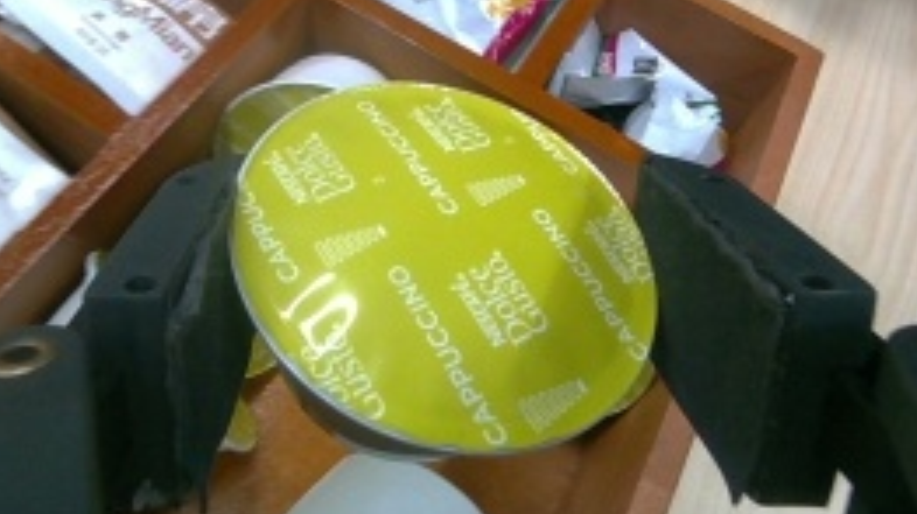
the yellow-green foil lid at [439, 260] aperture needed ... 5.0 centimetres
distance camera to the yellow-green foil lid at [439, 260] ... 9.0 centimetres
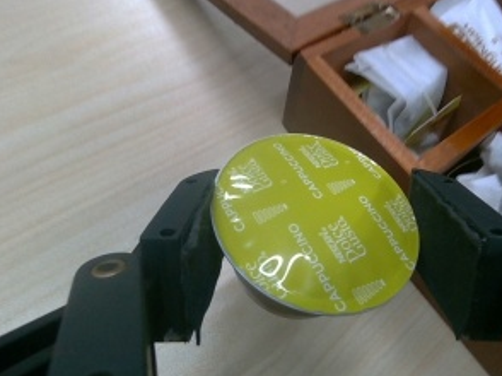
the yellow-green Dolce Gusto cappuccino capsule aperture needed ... 4.9 centimetres
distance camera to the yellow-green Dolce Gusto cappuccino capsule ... 8.9 centimetres
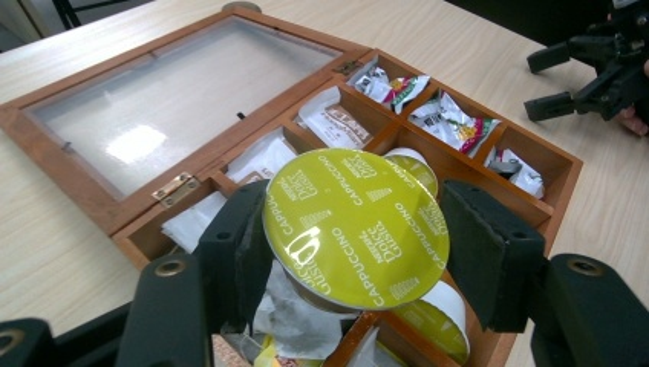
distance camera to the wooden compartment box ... 30.2 centimetres
